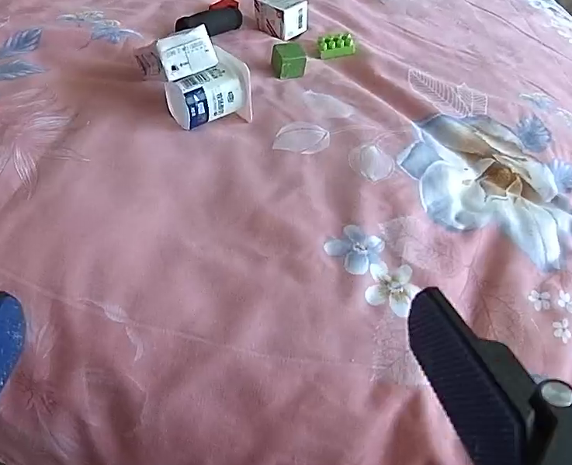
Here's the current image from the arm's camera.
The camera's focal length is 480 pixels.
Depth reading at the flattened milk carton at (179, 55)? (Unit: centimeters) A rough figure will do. Looks like 38 centimetres.
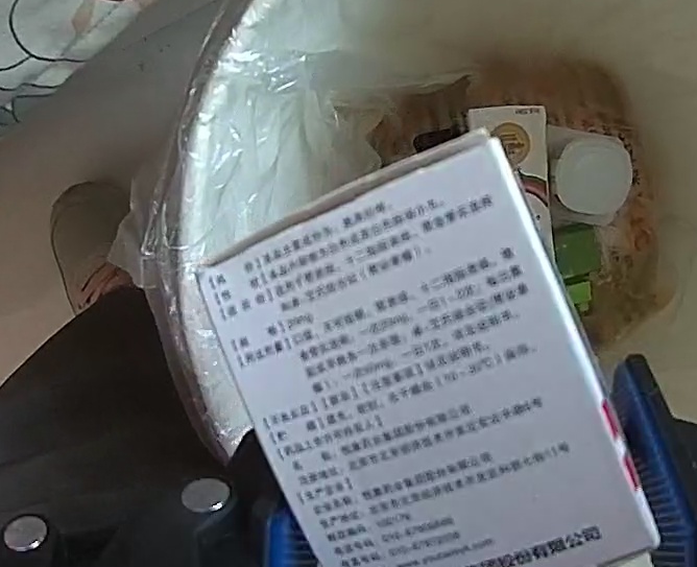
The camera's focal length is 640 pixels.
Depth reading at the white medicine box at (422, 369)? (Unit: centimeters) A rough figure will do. Looks like 7 centimetres.
